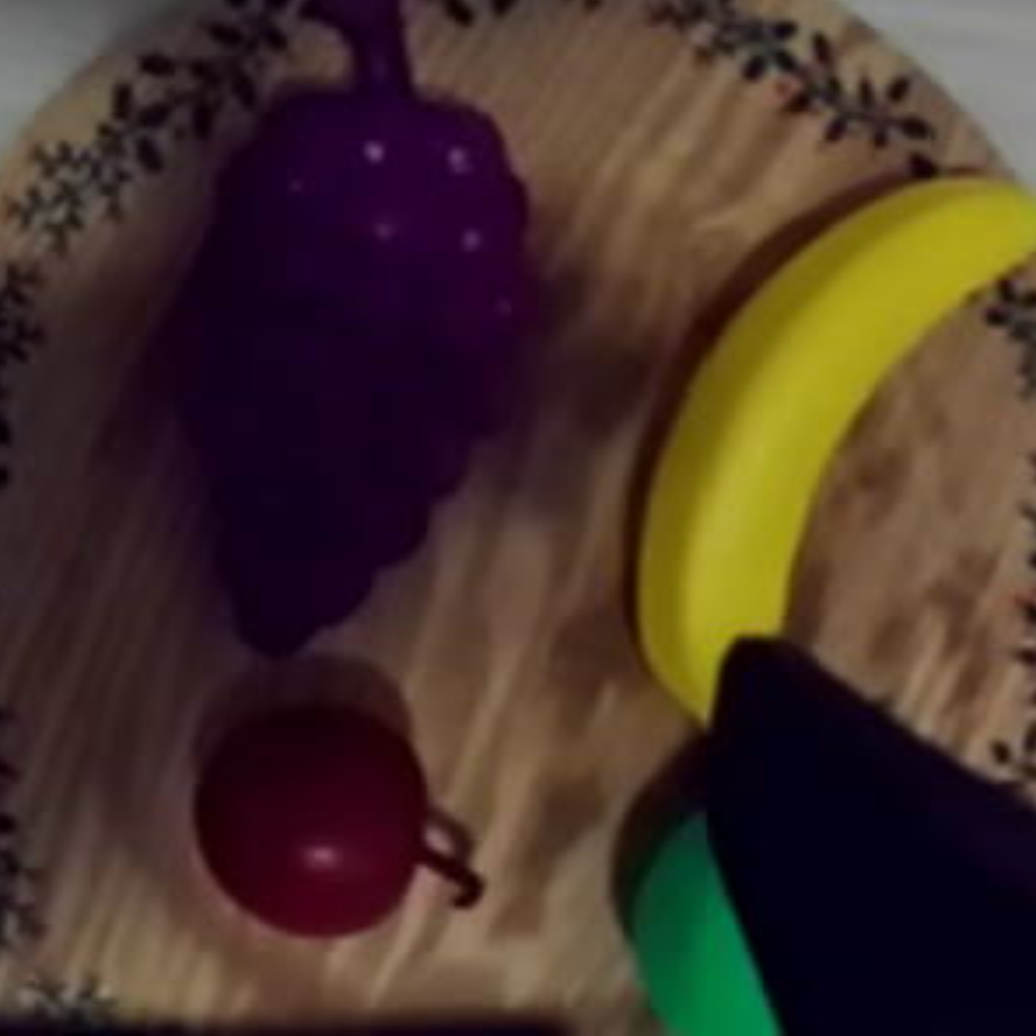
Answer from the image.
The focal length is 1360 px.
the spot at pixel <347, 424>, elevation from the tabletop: 4.4 centimeters
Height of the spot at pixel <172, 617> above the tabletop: 0.0 centimeters
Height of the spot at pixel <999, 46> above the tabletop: 0.0 centimeters
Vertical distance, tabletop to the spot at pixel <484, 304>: 4.7 centimeters
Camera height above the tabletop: 29.7 centimeters
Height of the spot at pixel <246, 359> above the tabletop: 3.9 centimeters
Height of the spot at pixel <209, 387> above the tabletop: 2.8 centimeters
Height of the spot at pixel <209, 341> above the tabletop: 2.9 centimeters
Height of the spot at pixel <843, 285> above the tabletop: 3.7 centimeters
